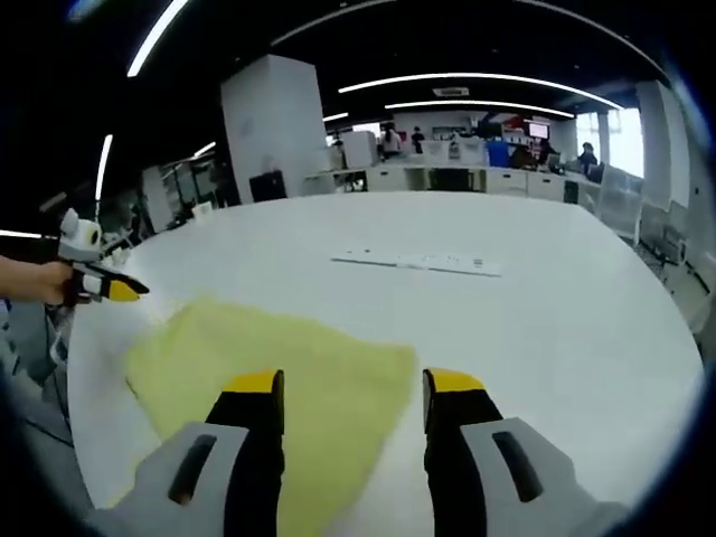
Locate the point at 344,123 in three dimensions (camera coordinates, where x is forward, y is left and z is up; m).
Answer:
(5.430, 0.257, 3.841)

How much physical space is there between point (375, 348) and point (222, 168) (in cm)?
380.8

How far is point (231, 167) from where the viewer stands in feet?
9.491

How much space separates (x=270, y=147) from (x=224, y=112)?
3.783 ft

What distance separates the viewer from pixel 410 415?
16.0 cm

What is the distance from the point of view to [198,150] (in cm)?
433.8

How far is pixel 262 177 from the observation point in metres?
2.459

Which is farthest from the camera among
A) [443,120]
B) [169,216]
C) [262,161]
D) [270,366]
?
[443,120]

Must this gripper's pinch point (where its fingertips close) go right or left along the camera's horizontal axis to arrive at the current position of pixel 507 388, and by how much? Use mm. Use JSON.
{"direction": "right", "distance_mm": 123}

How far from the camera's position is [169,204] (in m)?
4.363

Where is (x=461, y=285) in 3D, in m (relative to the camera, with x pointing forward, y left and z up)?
(0.302, -0.148, -0.023)

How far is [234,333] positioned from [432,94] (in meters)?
6.391

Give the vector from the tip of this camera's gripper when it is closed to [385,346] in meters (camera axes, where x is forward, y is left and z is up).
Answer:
(0.102, -0.021, -0.023)

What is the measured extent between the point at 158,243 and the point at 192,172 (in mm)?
5108

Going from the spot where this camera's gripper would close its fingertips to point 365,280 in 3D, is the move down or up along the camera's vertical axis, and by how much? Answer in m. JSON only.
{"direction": "up", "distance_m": 0.038}

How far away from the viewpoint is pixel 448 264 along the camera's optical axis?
1.173 ft

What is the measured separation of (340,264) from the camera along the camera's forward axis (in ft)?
1.355

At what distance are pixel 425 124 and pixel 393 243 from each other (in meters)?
6.189

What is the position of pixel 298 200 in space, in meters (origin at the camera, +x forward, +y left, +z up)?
(1.045, 0.257, 0.314)

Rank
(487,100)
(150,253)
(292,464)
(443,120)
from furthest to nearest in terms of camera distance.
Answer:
(443,120), (487,100), (150,253), (292,464)

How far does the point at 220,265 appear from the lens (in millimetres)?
497

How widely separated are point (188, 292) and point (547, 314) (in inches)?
23.88

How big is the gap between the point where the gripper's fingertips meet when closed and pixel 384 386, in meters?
0.075

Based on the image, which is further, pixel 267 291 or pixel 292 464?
pixel 267 291

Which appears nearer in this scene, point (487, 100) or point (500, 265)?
point (500, 265)

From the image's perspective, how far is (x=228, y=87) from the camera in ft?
7.476

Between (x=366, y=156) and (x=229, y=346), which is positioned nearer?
(x=229, y=346)
